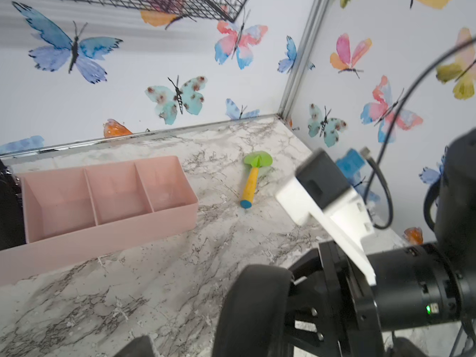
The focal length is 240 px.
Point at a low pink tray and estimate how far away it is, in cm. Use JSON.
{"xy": [78, 215], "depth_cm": 39.1}
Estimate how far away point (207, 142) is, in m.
0.615
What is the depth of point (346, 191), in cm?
15.2
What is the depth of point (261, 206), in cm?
53.7
